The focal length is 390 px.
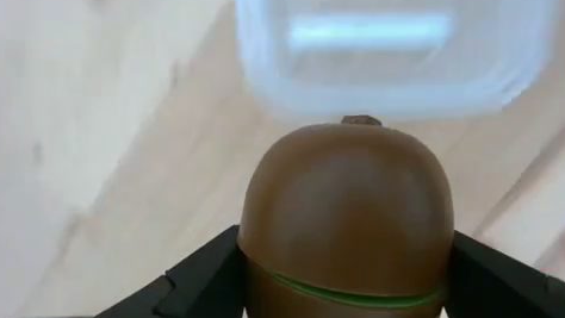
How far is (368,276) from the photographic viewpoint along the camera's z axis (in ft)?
0.252

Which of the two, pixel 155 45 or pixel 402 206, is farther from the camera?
pixel 155 45

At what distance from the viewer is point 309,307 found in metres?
0.079

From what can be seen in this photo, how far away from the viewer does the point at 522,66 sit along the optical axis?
0.666 feet

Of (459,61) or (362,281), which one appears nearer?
(362,281)

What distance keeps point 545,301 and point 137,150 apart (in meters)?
0.198

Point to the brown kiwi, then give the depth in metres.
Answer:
(346,249), 0.077 metres

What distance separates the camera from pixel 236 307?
8.3cm

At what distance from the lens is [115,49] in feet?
0.669

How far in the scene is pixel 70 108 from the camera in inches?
8.25

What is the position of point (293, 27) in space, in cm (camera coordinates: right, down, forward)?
(0.6, -6.7, 20.0)

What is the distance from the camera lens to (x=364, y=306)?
0.253 feet

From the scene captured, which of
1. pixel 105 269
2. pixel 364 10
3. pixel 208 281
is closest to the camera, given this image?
pixel 208 281

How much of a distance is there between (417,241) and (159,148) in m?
0.165

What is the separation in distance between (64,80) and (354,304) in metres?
0.193

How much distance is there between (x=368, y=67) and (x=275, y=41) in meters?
0.050

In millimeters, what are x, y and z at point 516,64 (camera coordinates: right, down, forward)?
(128, -52, 203)

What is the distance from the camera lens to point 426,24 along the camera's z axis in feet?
0.656
